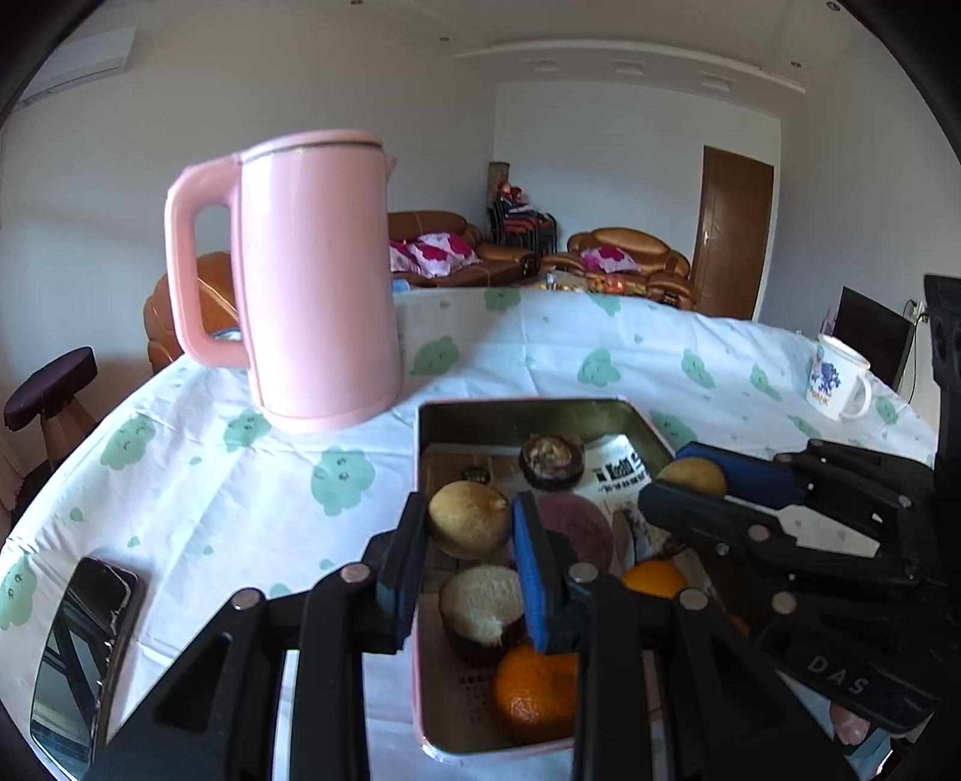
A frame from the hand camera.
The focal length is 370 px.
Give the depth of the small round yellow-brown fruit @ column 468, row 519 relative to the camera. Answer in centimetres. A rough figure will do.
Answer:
10 cm
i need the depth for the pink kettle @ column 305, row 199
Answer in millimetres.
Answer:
199 mm
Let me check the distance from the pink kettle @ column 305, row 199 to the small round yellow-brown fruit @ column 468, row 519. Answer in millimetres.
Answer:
227 mm
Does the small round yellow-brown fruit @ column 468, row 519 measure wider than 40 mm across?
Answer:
no
